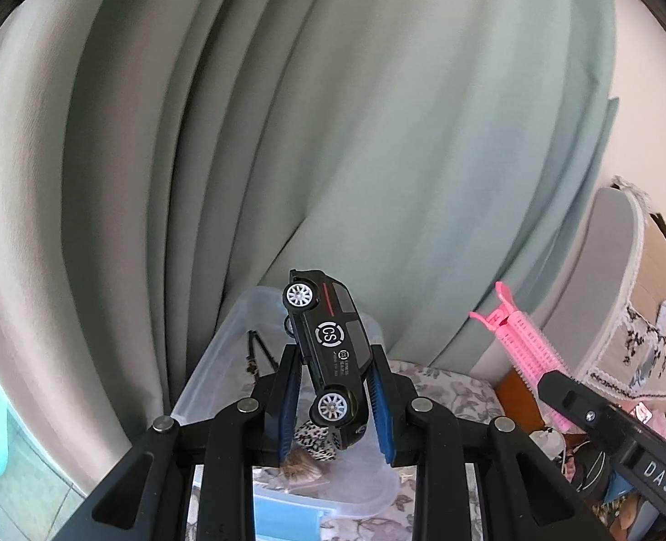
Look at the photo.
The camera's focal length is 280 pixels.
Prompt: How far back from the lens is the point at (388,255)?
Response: 17.5 in

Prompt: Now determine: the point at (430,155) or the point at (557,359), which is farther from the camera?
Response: the point at (430,155)

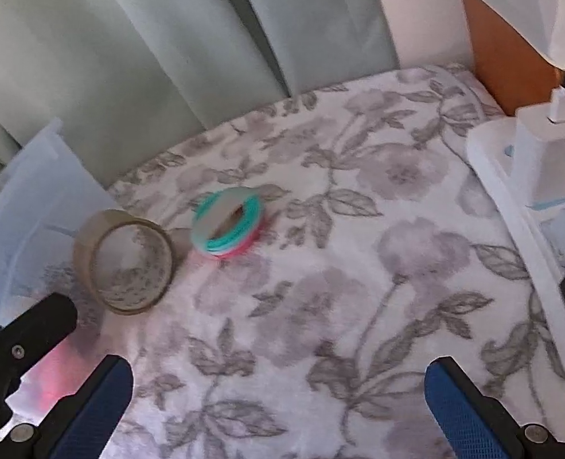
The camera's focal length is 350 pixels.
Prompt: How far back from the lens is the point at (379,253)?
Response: 9.1 in

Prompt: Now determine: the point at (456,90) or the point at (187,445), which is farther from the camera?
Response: the point at (456,90)

